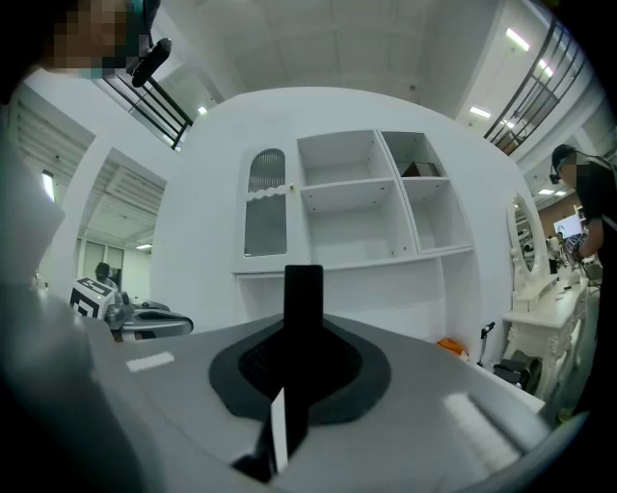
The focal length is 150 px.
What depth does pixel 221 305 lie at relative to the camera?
2.752 ft

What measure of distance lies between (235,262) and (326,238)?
481mm

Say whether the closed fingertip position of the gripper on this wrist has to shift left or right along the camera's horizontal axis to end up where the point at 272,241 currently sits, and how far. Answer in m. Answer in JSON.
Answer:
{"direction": "left", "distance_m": 0.130}

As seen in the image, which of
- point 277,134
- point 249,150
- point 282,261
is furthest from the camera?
point 277,134

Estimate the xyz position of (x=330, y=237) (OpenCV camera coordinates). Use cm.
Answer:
(13.2, -3.0, 80.4)

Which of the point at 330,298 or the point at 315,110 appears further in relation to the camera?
the point at 315,110

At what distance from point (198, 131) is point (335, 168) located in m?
2.11

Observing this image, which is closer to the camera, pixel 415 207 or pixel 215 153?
pixel 415 207

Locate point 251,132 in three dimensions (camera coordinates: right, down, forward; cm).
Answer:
(-51.2, -102.3, 111.5)

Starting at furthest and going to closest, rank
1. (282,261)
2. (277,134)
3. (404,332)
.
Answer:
(277,134), (404,332), (282,261)

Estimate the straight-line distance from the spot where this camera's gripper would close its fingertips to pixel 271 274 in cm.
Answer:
47.1

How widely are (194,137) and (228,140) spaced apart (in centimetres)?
91.1

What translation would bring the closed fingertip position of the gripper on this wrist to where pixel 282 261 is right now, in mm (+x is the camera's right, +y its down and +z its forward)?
(-81, 18, 434)

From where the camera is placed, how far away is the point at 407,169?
0.62 meters

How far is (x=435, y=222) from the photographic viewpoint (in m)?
0.69

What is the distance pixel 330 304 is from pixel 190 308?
1.04m

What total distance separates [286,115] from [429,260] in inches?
63.07

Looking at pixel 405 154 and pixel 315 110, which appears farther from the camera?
pixel 315 110

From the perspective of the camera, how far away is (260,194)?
2.073 ft

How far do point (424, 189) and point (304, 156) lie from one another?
700mm

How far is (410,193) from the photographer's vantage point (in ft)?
2.10

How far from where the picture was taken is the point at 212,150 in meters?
1.20

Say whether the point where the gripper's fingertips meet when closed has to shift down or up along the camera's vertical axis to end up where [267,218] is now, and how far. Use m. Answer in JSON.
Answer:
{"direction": "up", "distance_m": 0.158}

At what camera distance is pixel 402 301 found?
0.66 meters

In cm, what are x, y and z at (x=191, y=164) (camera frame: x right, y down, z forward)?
(-127.5, -87.2, 125.3)

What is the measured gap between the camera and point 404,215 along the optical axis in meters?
0.53

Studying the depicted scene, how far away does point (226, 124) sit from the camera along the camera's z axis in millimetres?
1282
